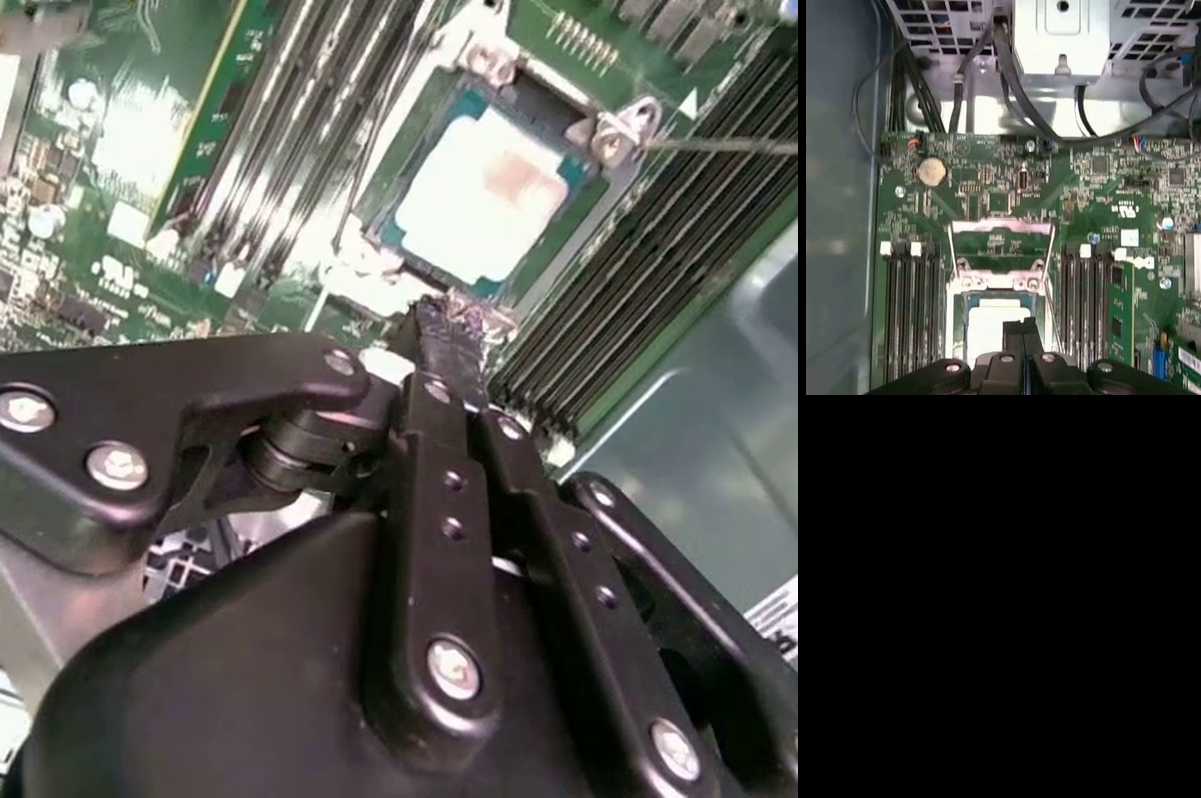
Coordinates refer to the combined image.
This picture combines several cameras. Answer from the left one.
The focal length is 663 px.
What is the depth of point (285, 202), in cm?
21.2
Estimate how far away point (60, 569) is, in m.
0.069
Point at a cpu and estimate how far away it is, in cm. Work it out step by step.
Pixel: (482, 190)
Edges: (434, 266), (527, 134)
Span in the image = √((527 - 434)² + (266 - 134)²) = 161 px
Actual span ≈ 4.9 cm
Distance from the camera = focal length × actual span / span in the image = 663 × 4.9 / 161 = 20.2 cm
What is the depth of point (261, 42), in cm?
17.9
